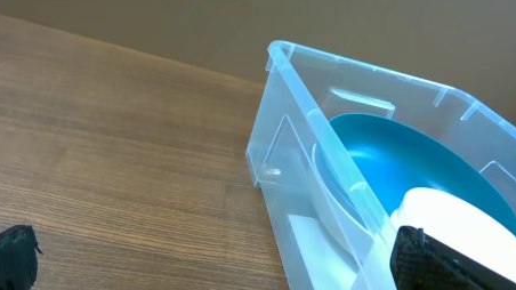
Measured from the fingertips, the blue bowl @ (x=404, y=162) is 41cm away.
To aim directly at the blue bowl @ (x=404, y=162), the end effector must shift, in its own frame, down.
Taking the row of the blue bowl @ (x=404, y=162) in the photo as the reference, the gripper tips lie below it.
